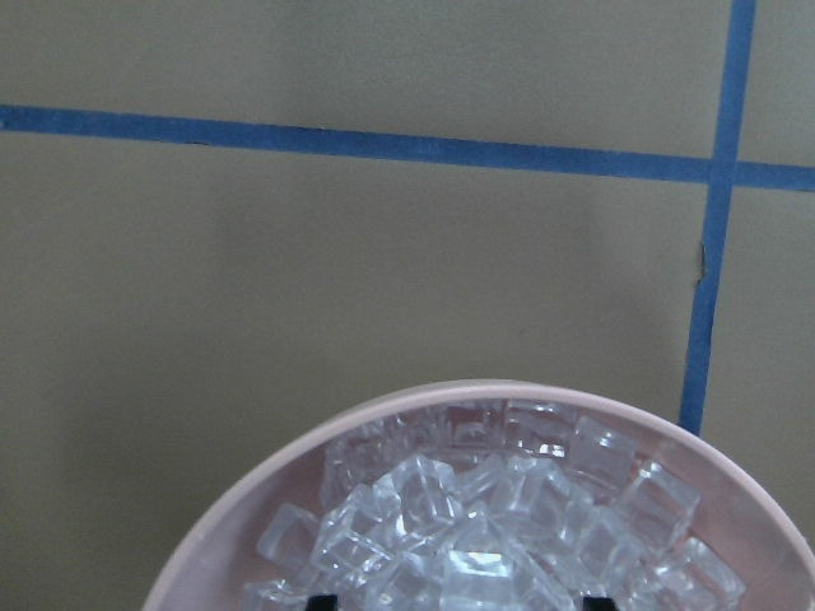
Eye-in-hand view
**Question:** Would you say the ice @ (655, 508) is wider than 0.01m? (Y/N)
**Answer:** Y.

